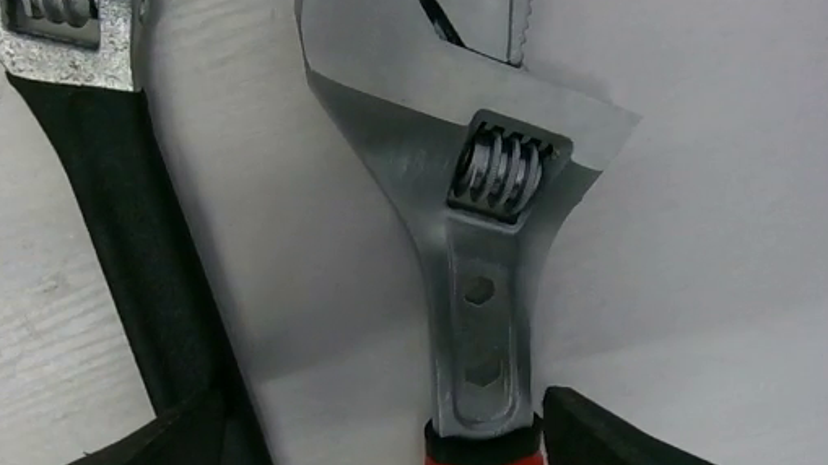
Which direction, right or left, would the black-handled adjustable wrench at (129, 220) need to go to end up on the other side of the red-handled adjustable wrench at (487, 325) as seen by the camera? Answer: right
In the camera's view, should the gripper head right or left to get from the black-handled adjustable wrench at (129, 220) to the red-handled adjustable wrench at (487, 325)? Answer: right
